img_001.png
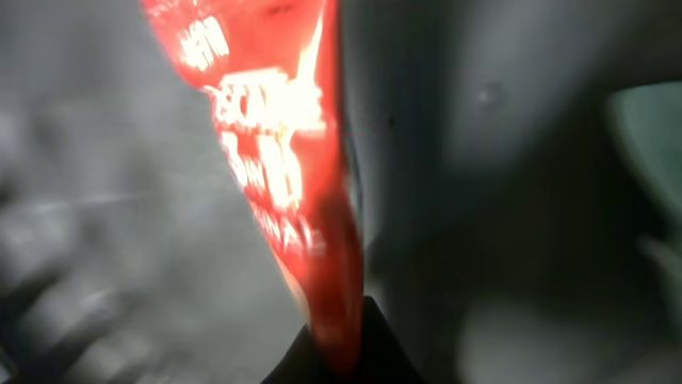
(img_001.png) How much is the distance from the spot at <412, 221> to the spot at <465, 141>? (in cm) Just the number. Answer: 2.6
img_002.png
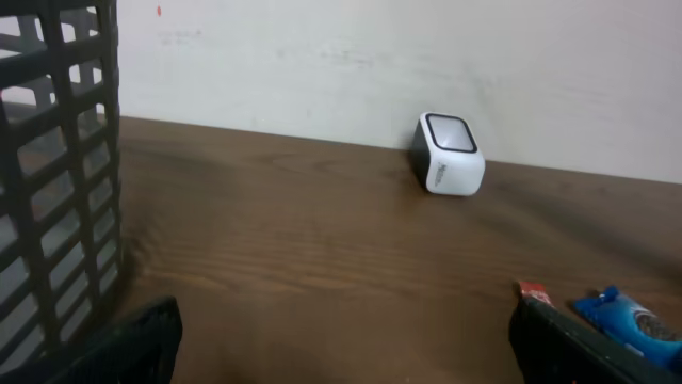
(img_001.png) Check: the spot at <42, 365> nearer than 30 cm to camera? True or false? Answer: true
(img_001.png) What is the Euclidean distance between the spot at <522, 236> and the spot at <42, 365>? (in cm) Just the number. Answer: 18.7
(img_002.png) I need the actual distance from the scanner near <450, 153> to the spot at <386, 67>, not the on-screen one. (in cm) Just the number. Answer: 18.2
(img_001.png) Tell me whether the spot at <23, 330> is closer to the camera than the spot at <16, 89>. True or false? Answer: false
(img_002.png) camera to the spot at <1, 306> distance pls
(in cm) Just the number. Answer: 14.4
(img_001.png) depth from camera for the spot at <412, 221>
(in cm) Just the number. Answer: 9.6
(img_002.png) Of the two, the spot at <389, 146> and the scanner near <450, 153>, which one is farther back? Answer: spot at <389, 146>
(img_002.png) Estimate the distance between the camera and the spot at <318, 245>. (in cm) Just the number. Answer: 38.0
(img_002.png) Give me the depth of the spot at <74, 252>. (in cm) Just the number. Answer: 20.5
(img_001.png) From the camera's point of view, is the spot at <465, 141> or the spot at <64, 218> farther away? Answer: spot at <64, 218>
